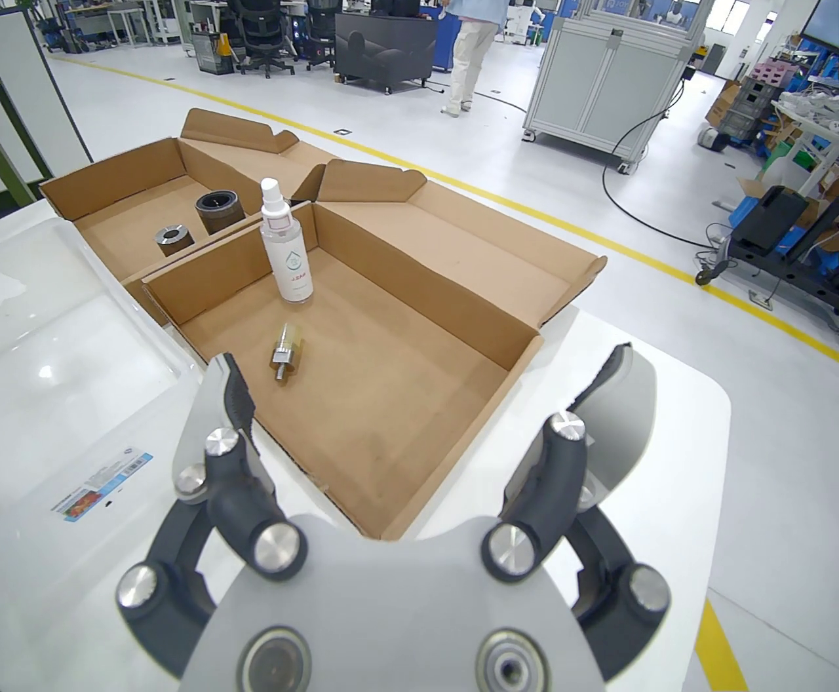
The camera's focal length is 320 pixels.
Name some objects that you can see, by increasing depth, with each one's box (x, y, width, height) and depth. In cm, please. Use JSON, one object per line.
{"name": "white spray bottle", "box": [261, 178, 52, 125], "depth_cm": 31.0}
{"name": "black metal cylinder", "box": [155, 224, 39, 32], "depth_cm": 36.5}
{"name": "brown cardboard box", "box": [144, 161, 462, 378], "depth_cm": 36.9}
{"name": "black metal cylinder", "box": [195, 190, 50, 45], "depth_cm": 37.5}
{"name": "brown cardboard box", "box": [41, 109, 292, 215], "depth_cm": 49.1}
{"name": "blue plastic crate", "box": [728, 197, 31, 31], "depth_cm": 194.2}
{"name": "gray metal cabinet", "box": [523, 0, 189, 172], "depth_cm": 215.9}
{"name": "black office chair", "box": [231, 0, 63, 79], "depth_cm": 339.6}
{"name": "black office chair", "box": [306, 0, 36, 70], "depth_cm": 354.0}
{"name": "brown cardboard box", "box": [706, 80, 34, 47], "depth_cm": 369.7}

